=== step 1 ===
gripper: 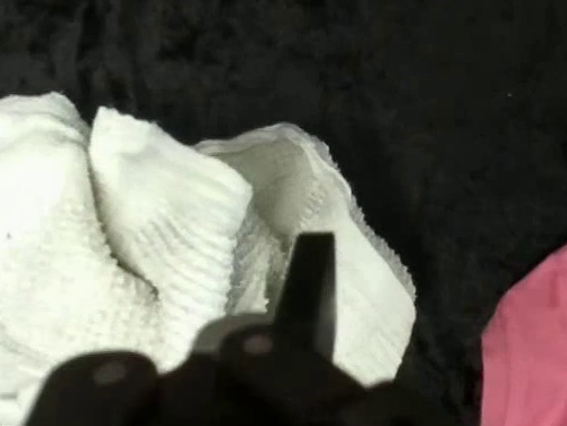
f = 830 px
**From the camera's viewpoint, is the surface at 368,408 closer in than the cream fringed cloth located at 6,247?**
Yes.

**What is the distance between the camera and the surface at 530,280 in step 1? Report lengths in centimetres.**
38.1 cm.

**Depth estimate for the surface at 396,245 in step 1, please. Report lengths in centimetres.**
38.6 cm.

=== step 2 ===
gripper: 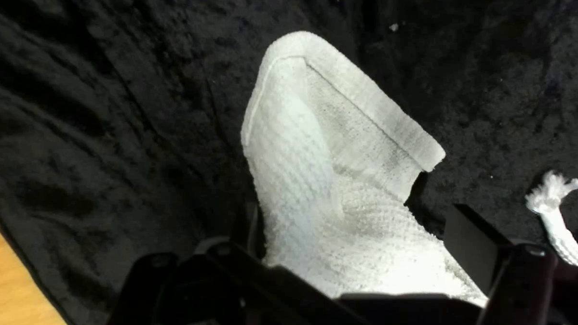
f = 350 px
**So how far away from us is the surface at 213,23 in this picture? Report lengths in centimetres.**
18.2 cm.

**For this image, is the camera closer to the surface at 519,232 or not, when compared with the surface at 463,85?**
No.

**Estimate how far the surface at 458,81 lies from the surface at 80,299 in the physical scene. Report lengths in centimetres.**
25.8 cm.

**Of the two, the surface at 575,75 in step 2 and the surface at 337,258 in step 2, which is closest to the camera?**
The surface at 337,258 in step 2.

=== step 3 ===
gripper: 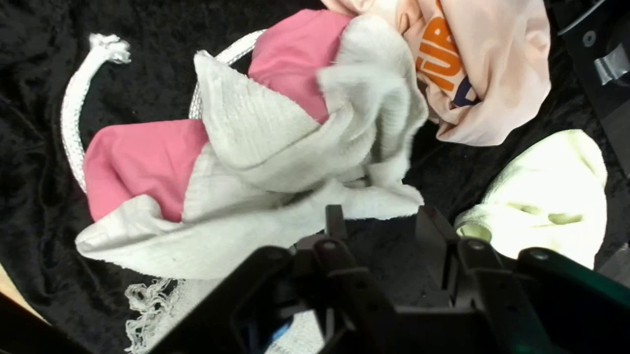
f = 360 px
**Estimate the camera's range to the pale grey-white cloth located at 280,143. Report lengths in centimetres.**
26.0 cm.

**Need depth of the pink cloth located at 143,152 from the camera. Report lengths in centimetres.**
30.3 cm.

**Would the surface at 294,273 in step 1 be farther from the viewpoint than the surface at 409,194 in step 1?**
No.

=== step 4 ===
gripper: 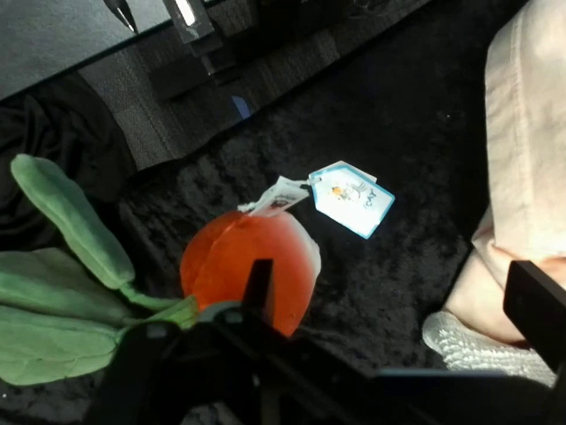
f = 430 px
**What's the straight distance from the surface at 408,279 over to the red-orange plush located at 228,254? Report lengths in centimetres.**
12.9 cm.

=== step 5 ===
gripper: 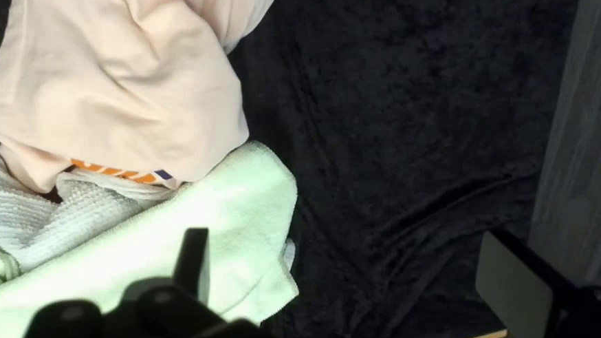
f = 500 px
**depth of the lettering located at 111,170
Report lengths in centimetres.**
36.1 cm.

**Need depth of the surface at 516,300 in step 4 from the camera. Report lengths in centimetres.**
14.7 cm.

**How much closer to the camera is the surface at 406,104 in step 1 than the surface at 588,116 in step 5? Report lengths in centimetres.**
122.2 cm.

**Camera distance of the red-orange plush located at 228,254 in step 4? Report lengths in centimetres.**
21.2 cm.

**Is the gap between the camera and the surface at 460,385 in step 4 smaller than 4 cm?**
No.

